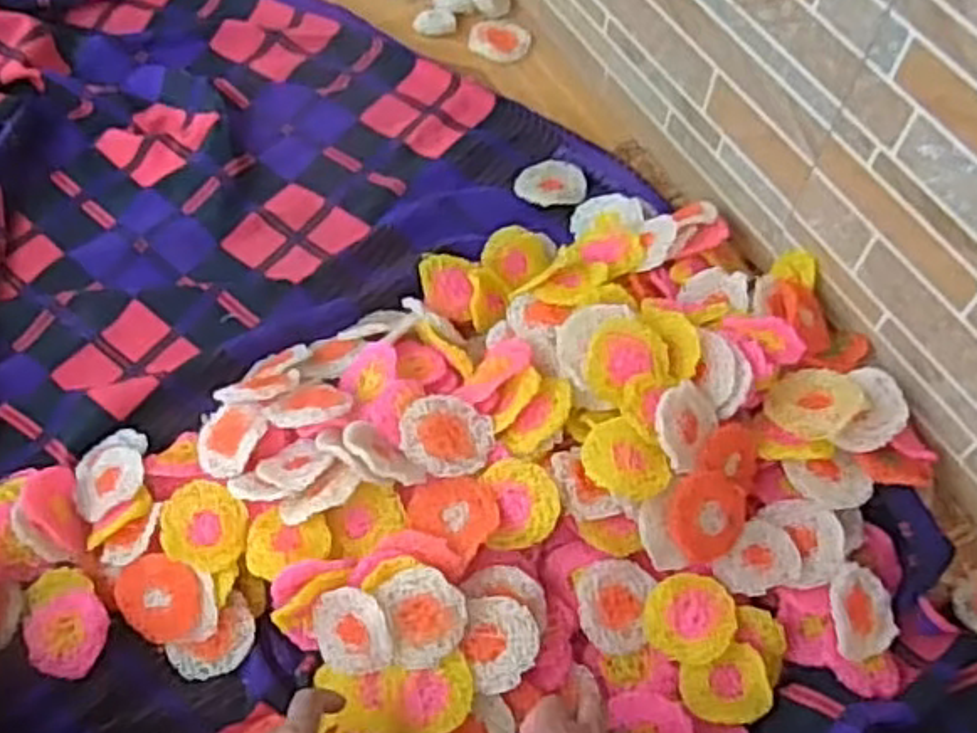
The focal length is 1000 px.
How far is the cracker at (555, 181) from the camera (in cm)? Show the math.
Opposite edges: (514, 184), (587, 184)
Actual span ≈ 7.1 cm
Span in pixels = 587 - 514 = 73 px
Distance from the camera = focal length * actual span / span in pixels = 1000 * 7.1 / 73 = 97.3 cm
